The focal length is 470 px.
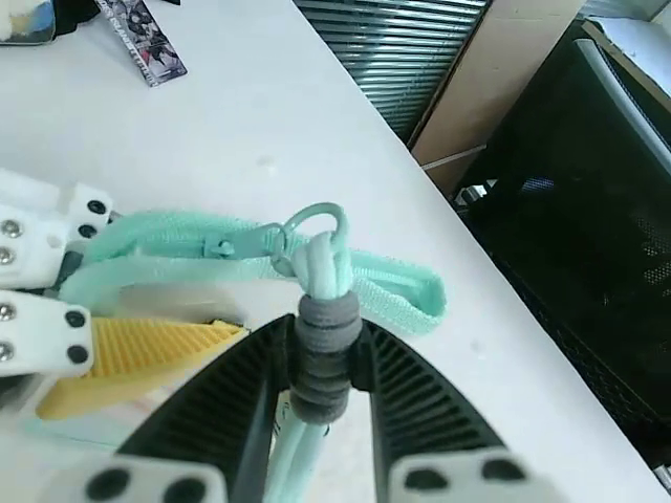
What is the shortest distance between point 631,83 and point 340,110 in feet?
3.549

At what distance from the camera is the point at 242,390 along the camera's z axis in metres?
0.101

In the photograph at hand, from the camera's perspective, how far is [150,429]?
0.287ft

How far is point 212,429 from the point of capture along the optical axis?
89mm

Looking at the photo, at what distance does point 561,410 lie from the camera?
45.4 centimetres

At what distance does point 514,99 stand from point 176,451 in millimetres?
1409

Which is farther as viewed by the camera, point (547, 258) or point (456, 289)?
point (547, 258)

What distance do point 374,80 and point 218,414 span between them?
1.058 metres

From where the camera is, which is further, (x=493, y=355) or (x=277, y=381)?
(x=493, y=355)

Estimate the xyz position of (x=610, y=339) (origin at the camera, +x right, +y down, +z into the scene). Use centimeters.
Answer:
(34.1, 11.3, 61.3)

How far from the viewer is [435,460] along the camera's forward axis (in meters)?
0.080

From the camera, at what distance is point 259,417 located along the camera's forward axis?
0.096 metres

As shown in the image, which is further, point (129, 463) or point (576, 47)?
point (576, 47)

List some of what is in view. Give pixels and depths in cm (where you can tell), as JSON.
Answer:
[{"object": "printed card", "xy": [142, 47], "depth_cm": 46.0}, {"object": "dark mesh crate", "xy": [597, 146]}, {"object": "grey sleeve", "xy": [321, 356], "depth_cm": 12.4}, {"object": "ring", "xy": [315, 225]}]

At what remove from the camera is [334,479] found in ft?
1.081

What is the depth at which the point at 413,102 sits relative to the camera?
1197 mm

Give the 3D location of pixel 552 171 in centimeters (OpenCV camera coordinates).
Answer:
(26.4, -10.4, 61.1)

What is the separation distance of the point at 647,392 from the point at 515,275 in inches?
8.72
